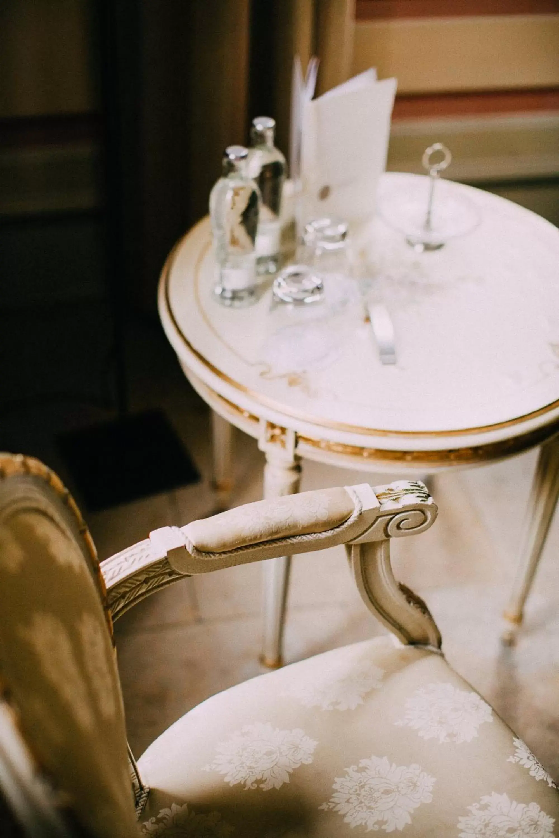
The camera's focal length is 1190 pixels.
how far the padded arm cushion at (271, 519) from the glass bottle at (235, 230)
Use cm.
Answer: 50.8cm
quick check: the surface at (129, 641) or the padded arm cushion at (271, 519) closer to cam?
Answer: I'd say the padded arm cushion at (271, 519).
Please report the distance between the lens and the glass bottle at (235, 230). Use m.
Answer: It's roughly 1.650m from the lens.
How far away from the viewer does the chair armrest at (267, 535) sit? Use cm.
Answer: It's 130.9cm away.
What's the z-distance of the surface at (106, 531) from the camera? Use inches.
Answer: Looks like 85.3in.
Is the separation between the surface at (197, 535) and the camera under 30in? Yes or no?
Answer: No
